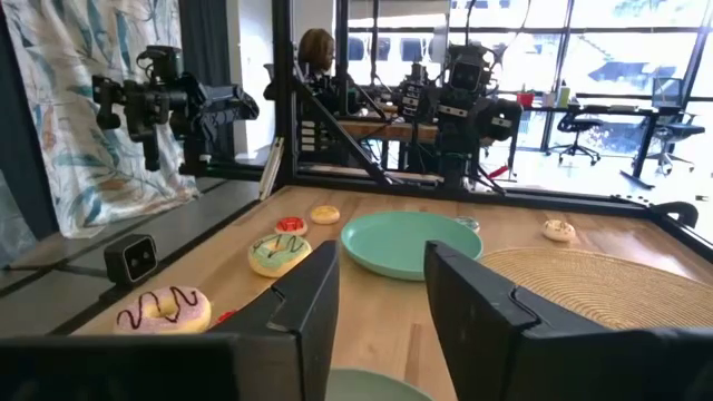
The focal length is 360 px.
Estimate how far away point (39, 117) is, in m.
2.11
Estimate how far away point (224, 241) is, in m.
0.55
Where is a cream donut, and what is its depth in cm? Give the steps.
Location: (557, 232)
Edges: (541, 231), (575, 231)
Size in the image = 575 − 541 = 34 px
Actual size ≈ 5.3 cm
Distance = focal length × actual size / size in the image = 360 × 5.3 / 34 = 56.1 cm
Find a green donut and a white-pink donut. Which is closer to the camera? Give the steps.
Green donut: pixel (279, 255), depth ≈ 46.2 cm
White-pink donut: pixel (164, 310), depth ≈ 34.5 cm
Comparison: 34.5 < 46.2
Closer: white-pink donut
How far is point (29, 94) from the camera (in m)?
2.04
